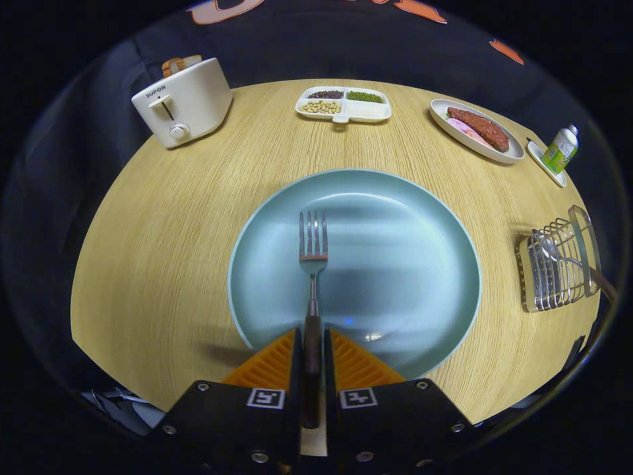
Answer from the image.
**From where the camera is, is point (331, 88) the more distant one compared to point (406, 254)?
A: No
B: Yes**
B

**If I'm looking through this camera, how far away is point (395, 250)?
A: 11 inches
B: 7 inches
C: 5 inches**
B

**depth of point (479, 302)
A: 5 inches
B: 8 inches**
A

**is point (409, 130) closer than 6.7 inches to the camera
A: No
B: Yes**
A

**Length of the straight line joining point (395, 250) and point (475, 245)?
A: 4 inches
B: 2 inches**
A

**For this image, is point (475, 245) less than 10 inches away from the camera?
A: Yes
B: No**
A

